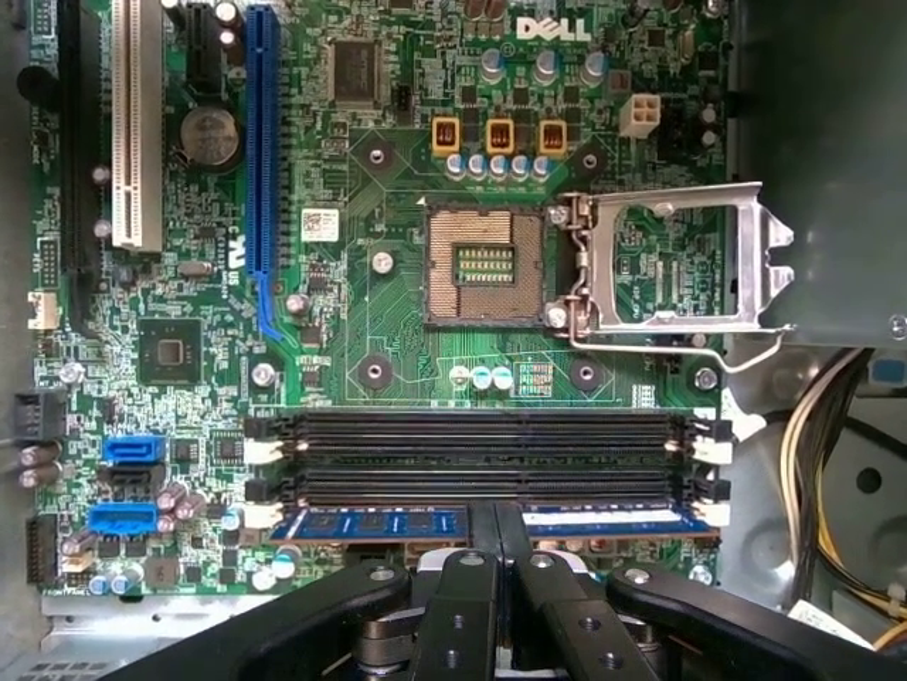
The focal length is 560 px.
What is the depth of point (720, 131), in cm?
19.7
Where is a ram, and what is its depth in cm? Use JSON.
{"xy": [384, 521], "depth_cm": 18.1}
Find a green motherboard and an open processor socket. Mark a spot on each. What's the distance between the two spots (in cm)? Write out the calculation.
Green motherboard: at (384, 342), depth ≈ 19.7 cm
Open processor socket: at (485, 261), depth ≈ 19.6 cm
Offset across the image ≈ 4.5 cm
Depth offset = 19.7 - 19.6 = 0.1 cm
Straight-line distance = √(offset across the image² + depth offset²) = √(4.5² + 0.1²) = 4.5 cm
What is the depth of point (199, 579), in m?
0.198
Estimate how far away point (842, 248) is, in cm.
15.3
